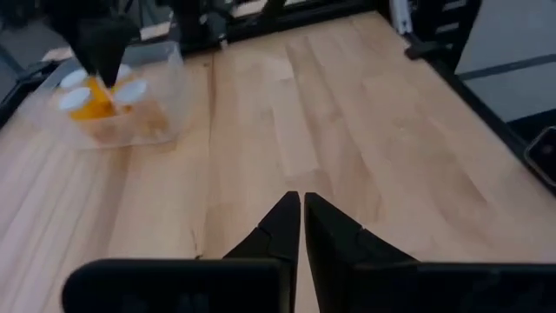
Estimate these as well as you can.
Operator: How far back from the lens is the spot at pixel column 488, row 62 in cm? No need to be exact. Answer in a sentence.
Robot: I'd say 172 cm.
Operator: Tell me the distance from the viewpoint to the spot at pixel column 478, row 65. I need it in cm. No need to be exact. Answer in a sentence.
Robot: The depth is 172 cm.
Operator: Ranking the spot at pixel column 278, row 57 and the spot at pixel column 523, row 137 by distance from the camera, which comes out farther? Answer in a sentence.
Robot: The spot at pixel column 278, row 57 sits farther back.
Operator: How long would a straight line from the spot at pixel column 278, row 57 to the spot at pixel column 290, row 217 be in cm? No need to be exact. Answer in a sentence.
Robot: I get 47 cm.
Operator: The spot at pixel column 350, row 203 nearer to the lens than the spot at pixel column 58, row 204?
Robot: Yes
